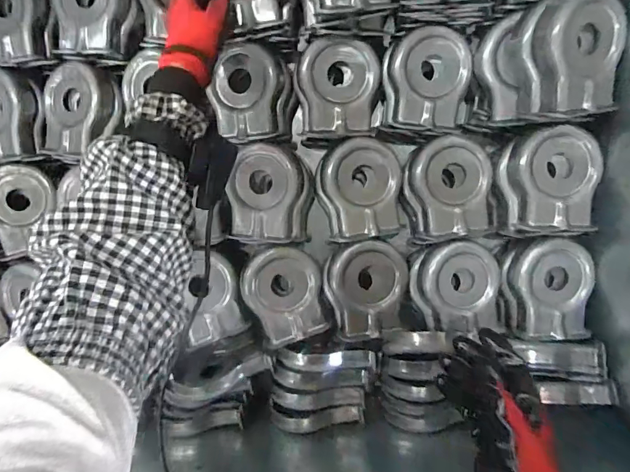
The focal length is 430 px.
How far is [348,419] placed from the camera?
557 millimetres

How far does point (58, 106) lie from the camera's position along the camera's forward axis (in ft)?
1.793

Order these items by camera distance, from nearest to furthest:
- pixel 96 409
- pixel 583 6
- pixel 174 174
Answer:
pixel 96 409
pixel 174 174
pixel 583 6

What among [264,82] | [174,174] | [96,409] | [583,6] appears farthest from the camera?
[264,82]

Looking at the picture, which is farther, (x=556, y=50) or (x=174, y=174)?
(x=556, y=50)

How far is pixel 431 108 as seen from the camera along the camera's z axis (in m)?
0.508

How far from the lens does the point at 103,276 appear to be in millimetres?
267

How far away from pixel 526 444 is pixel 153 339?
0.962 feet

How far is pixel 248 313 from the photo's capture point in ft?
1.923

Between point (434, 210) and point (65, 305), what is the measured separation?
40.5 cm

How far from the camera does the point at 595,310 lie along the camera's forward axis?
558 millimetres

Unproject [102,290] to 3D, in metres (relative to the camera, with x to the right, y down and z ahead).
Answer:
(-0.132, 0.033, 0.264)

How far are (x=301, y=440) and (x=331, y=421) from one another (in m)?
0.046

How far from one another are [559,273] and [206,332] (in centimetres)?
44.7

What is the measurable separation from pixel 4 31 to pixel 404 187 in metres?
0.553

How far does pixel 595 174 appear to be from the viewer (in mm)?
493

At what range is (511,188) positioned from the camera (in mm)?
519

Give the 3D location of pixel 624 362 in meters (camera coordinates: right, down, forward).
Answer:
(0.356, 0.144, 0.518)

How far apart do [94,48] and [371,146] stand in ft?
1.213

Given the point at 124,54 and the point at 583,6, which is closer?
the point at 583,6

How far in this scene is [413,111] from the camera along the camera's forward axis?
50.8 centimetres

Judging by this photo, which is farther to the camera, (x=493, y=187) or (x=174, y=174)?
(x=493, y=187)

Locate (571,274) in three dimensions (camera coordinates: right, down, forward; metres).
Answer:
(0.311, 0.045, 0.535)
